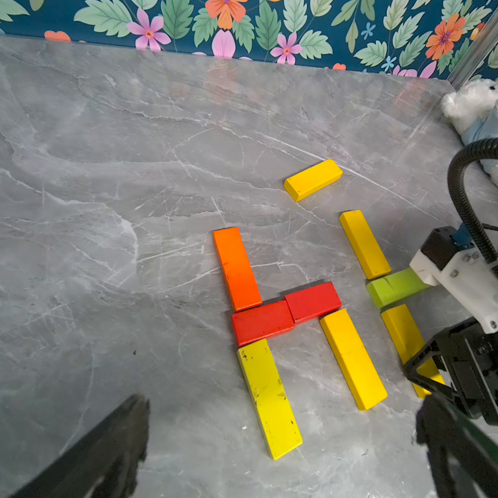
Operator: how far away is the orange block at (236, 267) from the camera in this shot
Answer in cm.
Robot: 29.9 cm
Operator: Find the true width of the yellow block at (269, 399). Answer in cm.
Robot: 2.8 cm
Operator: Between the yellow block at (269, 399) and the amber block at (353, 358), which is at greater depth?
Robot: the amber block
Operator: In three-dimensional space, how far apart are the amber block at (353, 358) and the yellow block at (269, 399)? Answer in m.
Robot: 0.093 m
